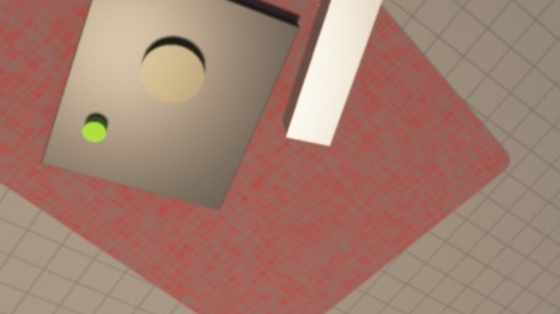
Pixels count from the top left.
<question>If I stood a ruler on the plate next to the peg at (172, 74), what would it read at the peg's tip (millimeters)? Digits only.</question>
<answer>8</answer>
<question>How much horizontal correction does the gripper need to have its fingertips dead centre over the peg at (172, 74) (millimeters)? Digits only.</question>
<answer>64</answer>
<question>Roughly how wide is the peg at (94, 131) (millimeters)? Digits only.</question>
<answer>12</answer>
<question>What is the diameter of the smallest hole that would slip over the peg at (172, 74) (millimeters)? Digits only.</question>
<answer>34</answer>
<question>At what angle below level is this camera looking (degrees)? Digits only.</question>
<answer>60</answer>
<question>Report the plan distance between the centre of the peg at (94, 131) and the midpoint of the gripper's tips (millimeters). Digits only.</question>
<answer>120</answer>
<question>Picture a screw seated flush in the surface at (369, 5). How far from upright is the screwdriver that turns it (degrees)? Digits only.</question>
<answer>0</answer>
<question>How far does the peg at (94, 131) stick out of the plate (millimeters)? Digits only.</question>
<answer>7</answer>
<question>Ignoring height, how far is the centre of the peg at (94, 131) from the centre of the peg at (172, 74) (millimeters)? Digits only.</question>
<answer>56</answer>
